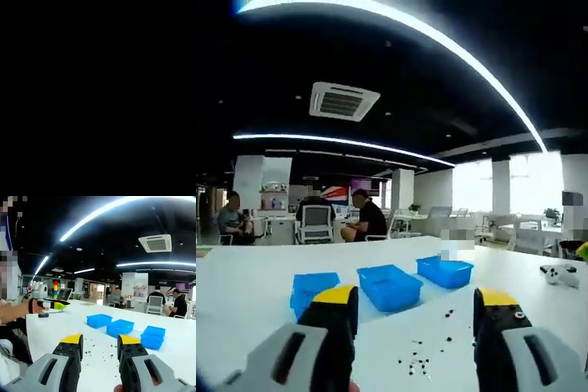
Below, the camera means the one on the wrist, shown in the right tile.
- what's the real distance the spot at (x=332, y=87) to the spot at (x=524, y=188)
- Around 492 cm
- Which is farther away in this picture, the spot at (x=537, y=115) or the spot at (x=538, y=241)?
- The spot at (x=537, y=115)
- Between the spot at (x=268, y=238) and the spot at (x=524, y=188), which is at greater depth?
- The spot at (x=524, y=188)
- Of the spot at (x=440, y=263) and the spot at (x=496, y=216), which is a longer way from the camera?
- The spot at (x=496, y=216)
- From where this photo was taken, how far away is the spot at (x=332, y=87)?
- Around 180 cm
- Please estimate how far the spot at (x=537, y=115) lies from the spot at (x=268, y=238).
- Around 532 cm
